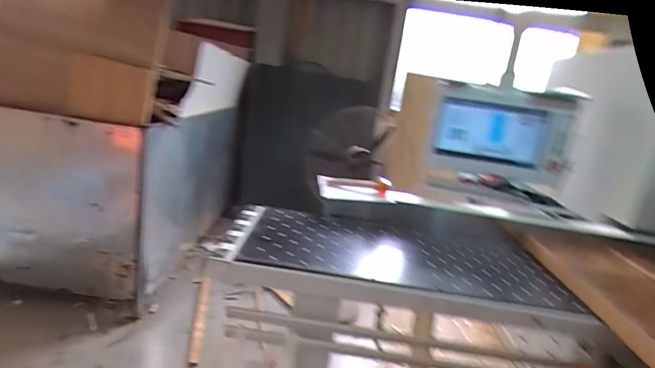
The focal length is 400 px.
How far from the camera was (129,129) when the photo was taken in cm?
232.0

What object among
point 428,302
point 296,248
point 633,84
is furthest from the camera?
point 633,84

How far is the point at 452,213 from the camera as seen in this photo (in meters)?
1.77

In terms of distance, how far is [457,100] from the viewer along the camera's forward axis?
5.772 feet

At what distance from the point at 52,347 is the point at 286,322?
6.040 ft

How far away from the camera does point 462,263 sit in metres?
1.45

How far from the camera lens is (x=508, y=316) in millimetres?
1230

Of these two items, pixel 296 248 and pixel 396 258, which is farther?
pixel 396 258

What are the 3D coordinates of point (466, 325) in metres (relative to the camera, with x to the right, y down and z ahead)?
(0.912, 0.927, 2.634)

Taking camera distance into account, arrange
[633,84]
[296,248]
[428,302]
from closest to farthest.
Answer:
[428,302], [296,248], [633,84]

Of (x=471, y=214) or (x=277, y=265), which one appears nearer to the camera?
(x=277, y=265)

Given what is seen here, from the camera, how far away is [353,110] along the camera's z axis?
2399mm

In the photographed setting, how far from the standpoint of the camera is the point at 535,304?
1277mm

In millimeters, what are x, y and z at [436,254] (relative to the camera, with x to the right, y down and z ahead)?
(416, 270, 1545)

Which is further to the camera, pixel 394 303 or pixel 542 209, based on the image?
pixel 542 209

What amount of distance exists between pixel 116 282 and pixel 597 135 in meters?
2.65

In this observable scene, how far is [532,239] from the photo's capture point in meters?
1.65

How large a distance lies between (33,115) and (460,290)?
2.49m

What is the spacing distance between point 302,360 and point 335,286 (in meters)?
0.41

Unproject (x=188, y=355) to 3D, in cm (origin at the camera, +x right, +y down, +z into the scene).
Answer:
(-74.4, 91.8, 214.9)

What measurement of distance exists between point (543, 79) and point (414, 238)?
139.2 cm

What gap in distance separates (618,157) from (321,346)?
153.7cm

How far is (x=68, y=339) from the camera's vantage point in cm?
232.0
